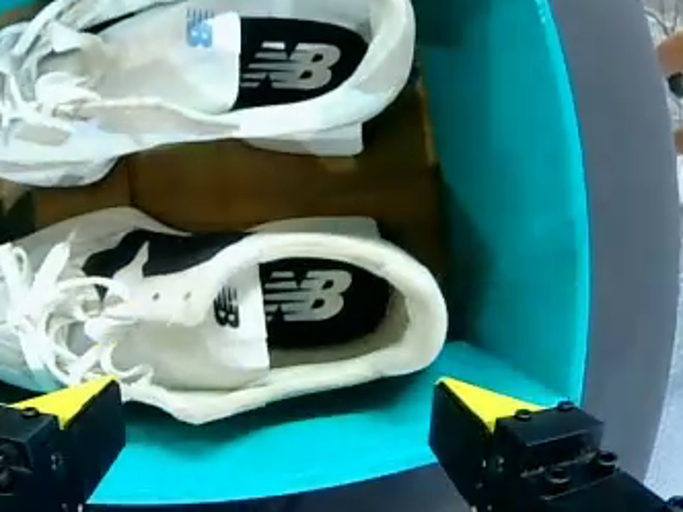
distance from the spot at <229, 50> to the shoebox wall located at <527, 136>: 0.146 meters
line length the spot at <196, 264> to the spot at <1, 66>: 0.143 meters
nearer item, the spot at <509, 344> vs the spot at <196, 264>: the spot at <196, 264>
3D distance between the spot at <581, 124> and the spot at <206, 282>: 0.340 meters
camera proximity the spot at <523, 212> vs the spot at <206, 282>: the spot at <206, 282>
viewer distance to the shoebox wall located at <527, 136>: 0.194 meters
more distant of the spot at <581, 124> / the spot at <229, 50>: the spot at <581, 124>
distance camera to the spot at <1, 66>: 0.148 meters
